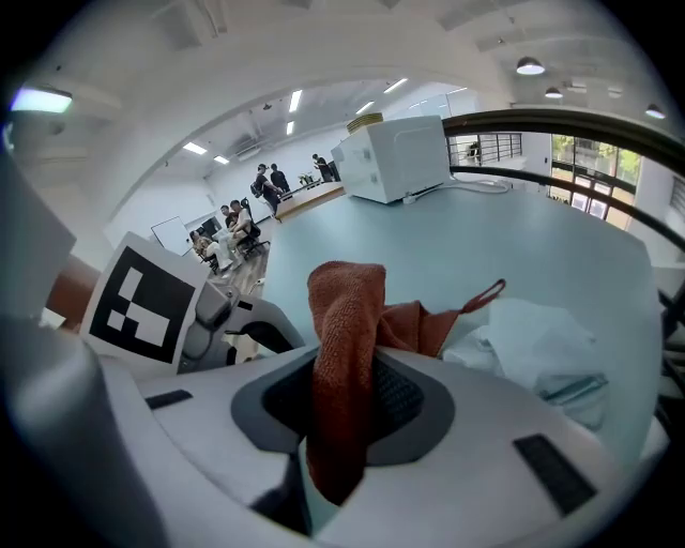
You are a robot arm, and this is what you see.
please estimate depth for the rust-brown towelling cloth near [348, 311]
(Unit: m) 0.101m
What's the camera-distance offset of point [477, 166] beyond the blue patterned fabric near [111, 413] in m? not in the image
